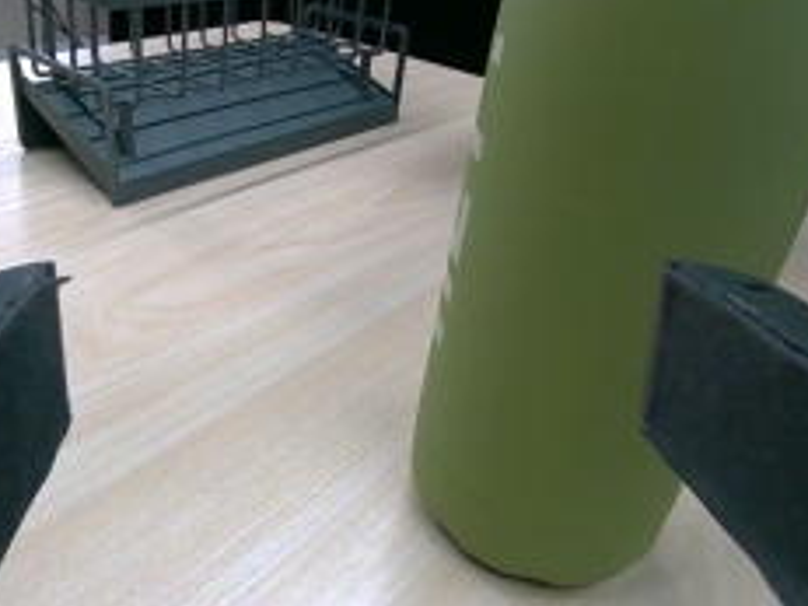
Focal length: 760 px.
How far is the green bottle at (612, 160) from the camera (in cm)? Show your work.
Physical size ≈ 6.4 cm
Opposite edges: (481, 115), (798, 226)
Size in pixels = √((798 - 481)² + (226 - 115)²) = 336 px
Distance = focal length × physical size / size in pixels = 760 × 6.4 / 336 = 14.5 cm
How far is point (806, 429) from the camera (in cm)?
7.0
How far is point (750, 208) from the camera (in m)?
0.138
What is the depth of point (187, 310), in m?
0.295
